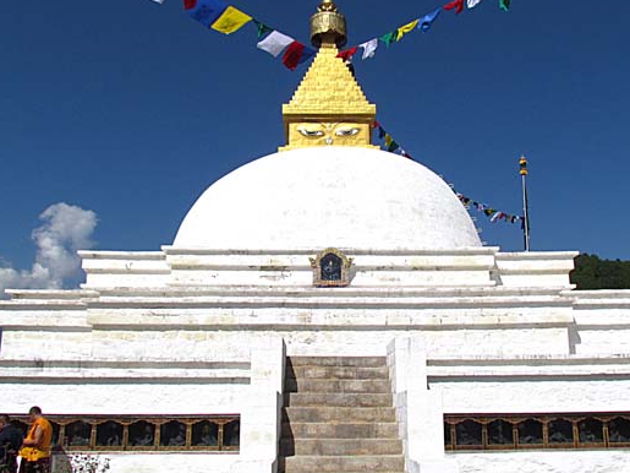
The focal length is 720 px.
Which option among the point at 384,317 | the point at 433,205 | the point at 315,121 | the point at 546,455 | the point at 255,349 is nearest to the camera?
the point at 255,349

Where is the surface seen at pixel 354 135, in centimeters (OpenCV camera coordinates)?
(109, -279, 1999)

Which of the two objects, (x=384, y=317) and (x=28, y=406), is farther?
(x=384, y=317)

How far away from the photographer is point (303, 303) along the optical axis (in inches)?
501

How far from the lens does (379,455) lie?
7.91 metres

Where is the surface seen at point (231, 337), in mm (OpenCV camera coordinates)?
(-1404, 1711, 12281)

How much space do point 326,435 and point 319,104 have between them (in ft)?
43.8

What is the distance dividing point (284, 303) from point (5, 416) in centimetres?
500

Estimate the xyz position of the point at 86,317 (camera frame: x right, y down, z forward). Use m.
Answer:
(-4.20, 1.50, 13.41)

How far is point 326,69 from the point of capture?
843 inches

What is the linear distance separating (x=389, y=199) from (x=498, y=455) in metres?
7.72

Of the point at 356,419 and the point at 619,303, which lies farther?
the point at 619,303

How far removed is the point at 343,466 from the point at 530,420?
3.19 metres

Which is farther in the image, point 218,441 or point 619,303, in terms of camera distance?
point 619,303

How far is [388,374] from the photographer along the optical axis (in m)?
9.38

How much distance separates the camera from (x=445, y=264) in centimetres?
1480

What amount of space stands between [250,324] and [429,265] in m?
4.39

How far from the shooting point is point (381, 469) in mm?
7757

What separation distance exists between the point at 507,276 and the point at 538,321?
3.83 metres

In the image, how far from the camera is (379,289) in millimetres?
13328

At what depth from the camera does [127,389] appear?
381 inches

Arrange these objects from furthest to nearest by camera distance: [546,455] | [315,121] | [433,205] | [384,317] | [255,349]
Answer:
[315,121] → [433,205] → [384,317] → [546,455] → [255,349]

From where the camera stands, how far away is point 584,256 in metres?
42.2
